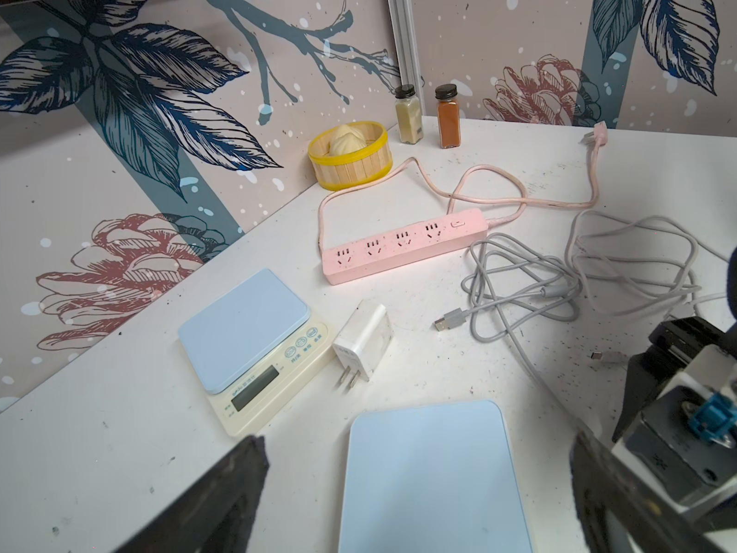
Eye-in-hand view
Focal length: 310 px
Which vertical rule-of-thirds line is the scale seen at column 255, row 342 nearer to: right or left?
left

Reading the picture upward from its lower edge, which comes last, the pink power strip or the white charger adapter?
the pink power strip

If the image were displayed upside down on a monitor, which of the white charger adapter or the pink power strip would a viewer see further up the screen?
the white charger adapter

In a sideways sweep starting at the far left edge of the camera view, does the gripper line up with the white charger adapter after or before its current spot?
before

